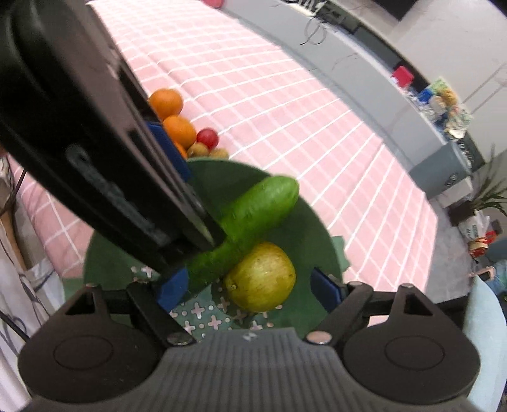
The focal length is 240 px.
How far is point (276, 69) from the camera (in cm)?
44.2
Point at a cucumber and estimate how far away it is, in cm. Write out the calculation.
Location: (263, 208)
Edges: (223, 216), (253, 247)
Size in the image = sqrt((253 - 223)^2 + (247 - 216)^2) = 43 px
Actual size ≈ 3.3 cm
Depth = focal length * actual size / size in the image = 240 * 3.3 / 43 = 18.4 cm
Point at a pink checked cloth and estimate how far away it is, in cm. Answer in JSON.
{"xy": [277, 120], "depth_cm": 36.2}
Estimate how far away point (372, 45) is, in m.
1.226
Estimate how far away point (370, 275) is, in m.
0.304
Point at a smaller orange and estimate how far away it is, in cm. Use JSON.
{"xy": [178, 127], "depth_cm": 24.5}
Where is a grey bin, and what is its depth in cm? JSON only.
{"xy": [446, 168], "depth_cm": 99.2}
